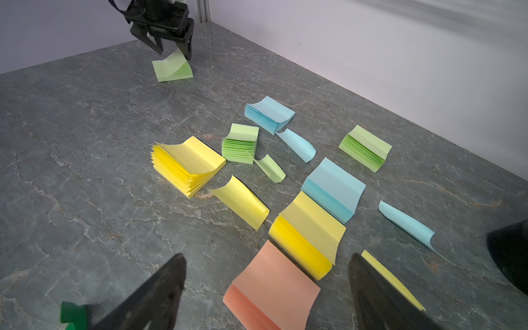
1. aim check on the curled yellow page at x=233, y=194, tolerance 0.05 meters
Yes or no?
no
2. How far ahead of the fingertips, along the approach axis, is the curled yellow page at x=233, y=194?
16.2 centimeters
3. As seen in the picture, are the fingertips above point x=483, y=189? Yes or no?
no
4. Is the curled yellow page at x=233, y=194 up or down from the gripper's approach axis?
down
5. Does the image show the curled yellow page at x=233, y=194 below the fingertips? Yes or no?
no
